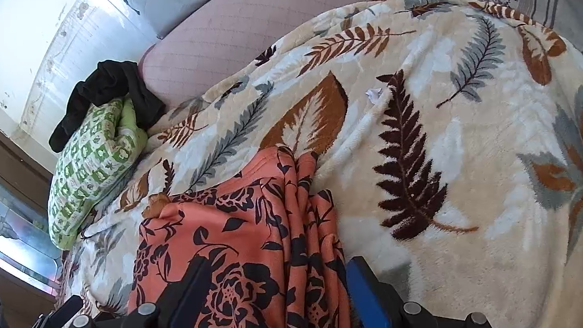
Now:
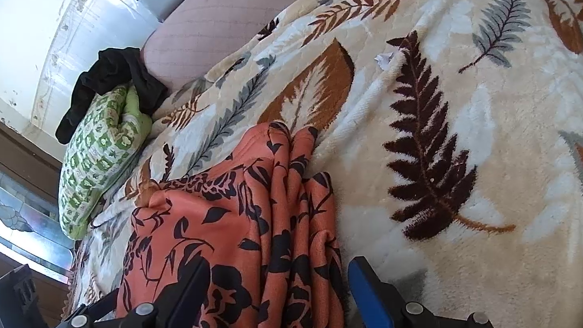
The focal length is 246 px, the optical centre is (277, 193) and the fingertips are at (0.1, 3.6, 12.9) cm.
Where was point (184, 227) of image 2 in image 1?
[205, 235]
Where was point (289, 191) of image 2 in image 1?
[299, 204]
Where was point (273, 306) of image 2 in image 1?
[298, 291]
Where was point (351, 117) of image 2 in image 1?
[346, 144]
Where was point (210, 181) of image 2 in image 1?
[225, 195]
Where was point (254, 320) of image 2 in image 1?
[283, 303]
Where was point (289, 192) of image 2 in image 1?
[300, 205]
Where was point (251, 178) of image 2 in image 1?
[270, 193]
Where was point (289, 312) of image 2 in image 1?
[309, 296]
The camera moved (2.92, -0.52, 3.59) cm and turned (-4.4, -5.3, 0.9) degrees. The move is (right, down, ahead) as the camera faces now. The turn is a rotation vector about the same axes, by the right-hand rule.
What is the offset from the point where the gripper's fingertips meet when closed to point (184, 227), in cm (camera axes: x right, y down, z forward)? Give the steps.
Match in image 1: (205, 235)
Lens distortion: small
With the camera's turn undone = (205, 235) rotated by (4.4, 5.3, -0.9) degrees = (230, 216)
Parallax in x = 230 - 184 = 46 px
Pixels from centre = 230 - 277 = -47 px
Depth = (focal length · move right - pixels from centre · move ahead) / parallax = (246 · 2.92 - (-47) · 3.59) / 46 = (718.32 - (-168.73)) / 46 = 887.05 / 46 = 19.3 cm
Right of the camera ≈ -7.7 cm
Down from the camera ≈ 2.8 cm
From the fingertips = (right, down, depth) - fingertips = (-7.7, 2.8, 19.3) - (0.1, 3.6, 12.9) = (-7.8, -0.8, 6.4) cm
Is that point where the fingertips would close? no
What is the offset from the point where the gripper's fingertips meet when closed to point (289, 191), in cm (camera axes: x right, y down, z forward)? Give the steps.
Match in image 1: (299, 204)
Lens distortion: small
With the camera's turn undone = (299, 204) rotated by (4.4, 5.3, -0.9) degrees = (322, 185)
Parallax in x = 322 - 289 = 33 px
Pixels from centre = 322 - 277 = 45 px
Depth = (focal length · move right - pixels from centre · move ahead) / parallax = (246 · 2.92 - 45 · 3.59) / 33 = (718.32 - 161.55) / 33 = 556.77 / 33 = 16.9 cm
Right of the camera = (x - centre x) · depth / focal length = (289 - 277) · 16.9 / 246 = 0.8 cm
Down from the camera = (y - centre y) · depth / focal length = (191 - 193) · 16.9 / 246 = -0.1 cm
From the fingertips = (right, down, depth) - fingertips = (0.8, -0.1, 16.9) - (0.1, 3.6, 12.9) = (0.7, -3.7, 4.0) cm
Is that point where the fingertips would close? no
